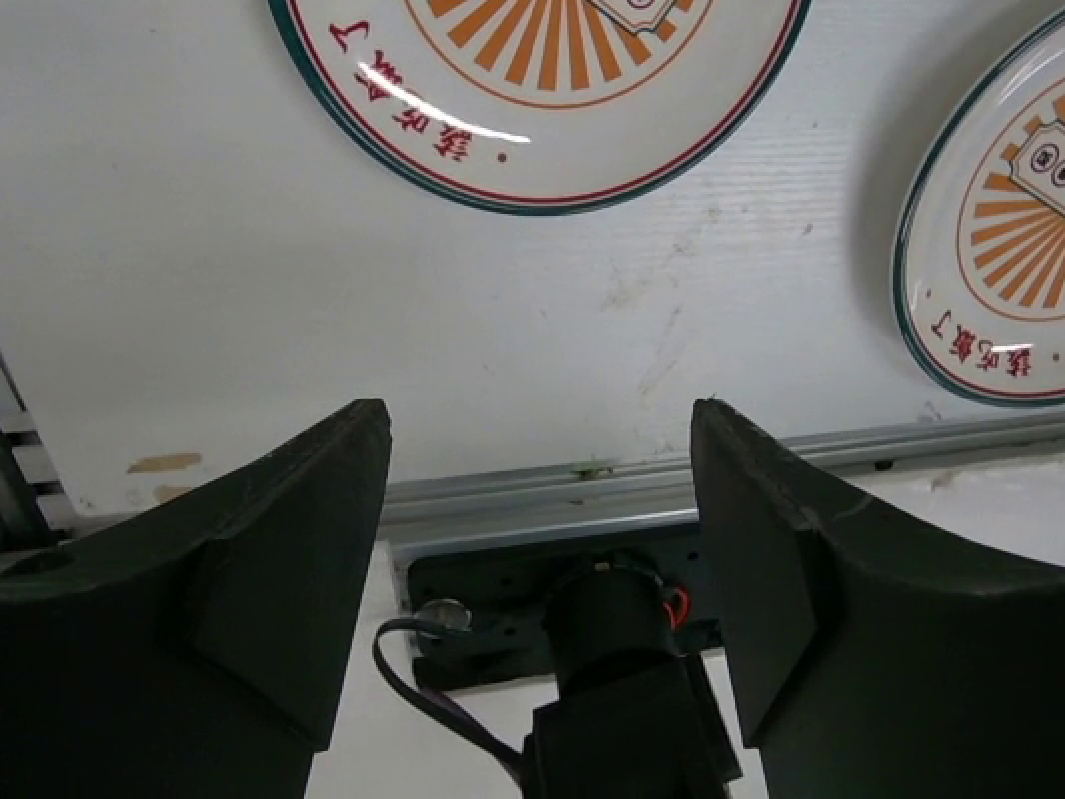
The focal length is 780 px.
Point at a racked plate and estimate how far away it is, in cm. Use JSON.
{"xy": [540, 24], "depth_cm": 26.8}
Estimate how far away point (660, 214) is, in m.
0.317
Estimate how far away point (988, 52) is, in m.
0.303
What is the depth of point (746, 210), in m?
0.322
